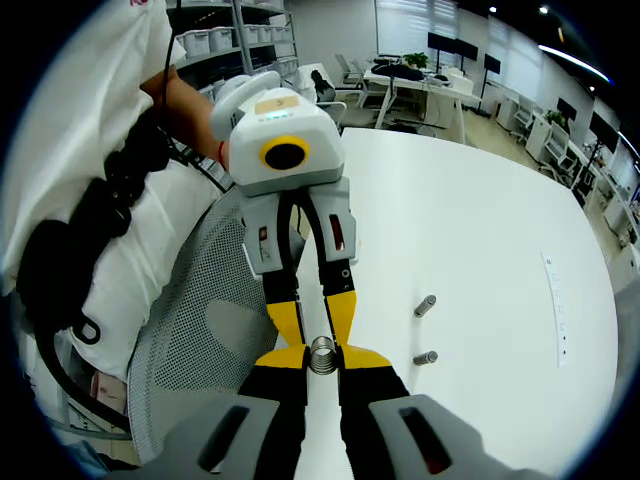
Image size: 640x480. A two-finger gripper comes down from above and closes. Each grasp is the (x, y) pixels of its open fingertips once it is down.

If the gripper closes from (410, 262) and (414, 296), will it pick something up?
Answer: No

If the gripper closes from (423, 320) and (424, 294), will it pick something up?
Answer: Yes

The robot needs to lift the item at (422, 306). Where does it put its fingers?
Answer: [[424, 296], [424, 317]]

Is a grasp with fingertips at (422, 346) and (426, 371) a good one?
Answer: Yes

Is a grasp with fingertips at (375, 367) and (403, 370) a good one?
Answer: No

